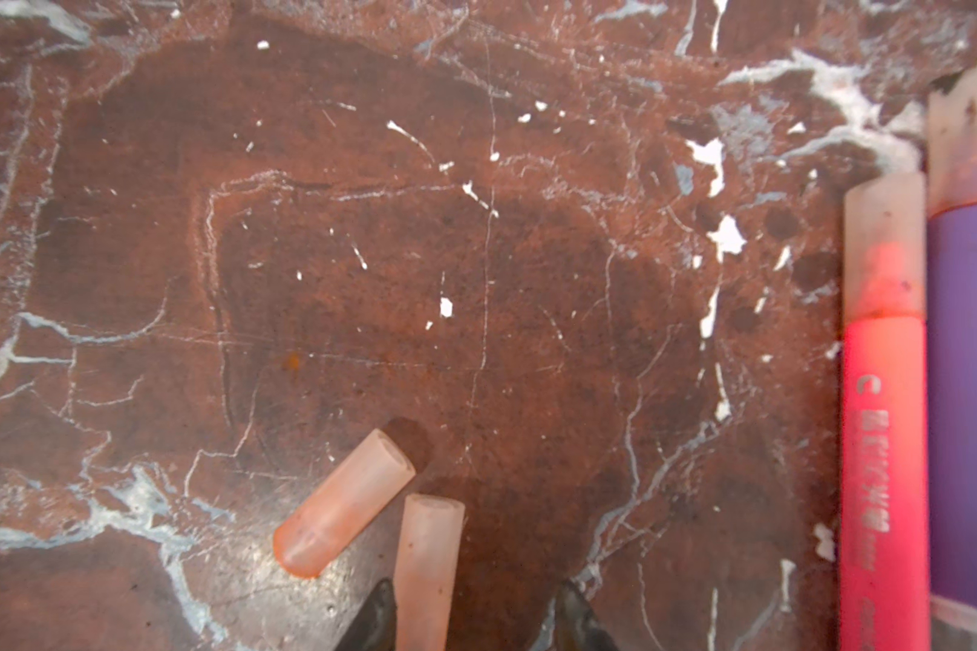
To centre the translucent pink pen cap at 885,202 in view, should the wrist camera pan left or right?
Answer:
Right.
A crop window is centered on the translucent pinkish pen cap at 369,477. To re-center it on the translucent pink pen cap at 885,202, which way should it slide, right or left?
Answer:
Right.
